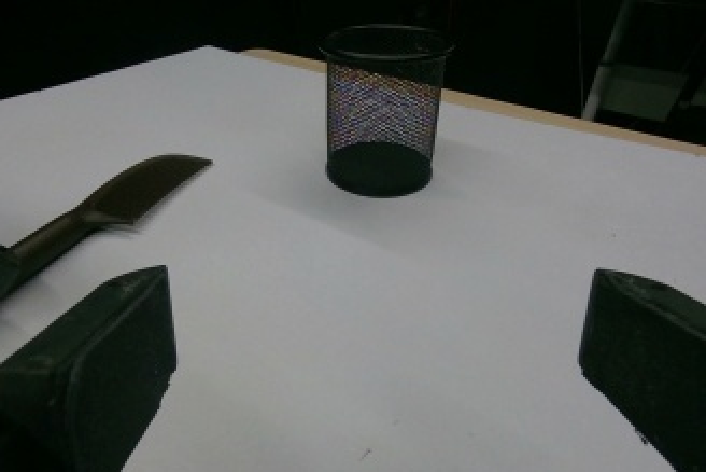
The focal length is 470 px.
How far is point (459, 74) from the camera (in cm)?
203.0
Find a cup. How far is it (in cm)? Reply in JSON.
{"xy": [384, 59], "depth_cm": 27.6}
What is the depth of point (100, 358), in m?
0.066
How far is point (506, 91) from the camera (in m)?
1.812
